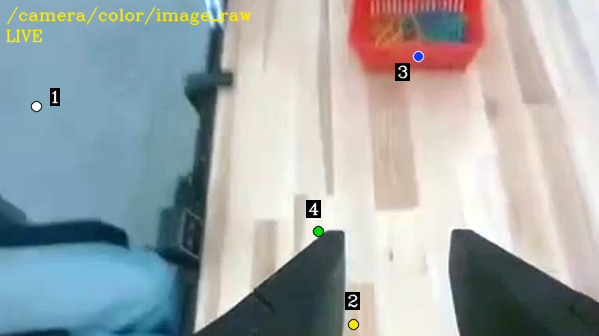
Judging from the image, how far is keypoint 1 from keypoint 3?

approximately 1659 millimetres

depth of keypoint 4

approximately 529 millimetres

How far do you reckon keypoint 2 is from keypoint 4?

approximately 102 millimetres

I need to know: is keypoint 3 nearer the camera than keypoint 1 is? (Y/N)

Y

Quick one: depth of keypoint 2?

approximately 478 millimetres

